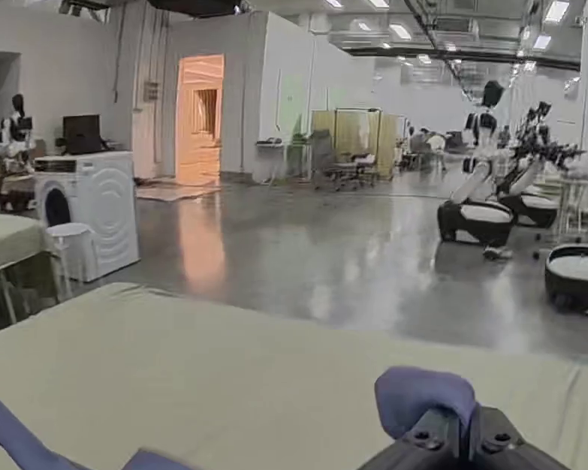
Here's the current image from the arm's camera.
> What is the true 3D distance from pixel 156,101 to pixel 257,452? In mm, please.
8525 millimeters
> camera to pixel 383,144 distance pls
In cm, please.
787.2 centimeters
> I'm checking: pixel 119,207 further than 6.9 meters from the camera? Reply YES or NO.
NO
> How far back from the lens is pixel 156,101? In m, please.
8.238 meters
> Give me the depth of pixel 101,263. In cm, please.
305.8 centimeters
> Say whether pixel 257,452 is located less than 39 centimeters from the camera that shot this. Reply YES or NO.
NO
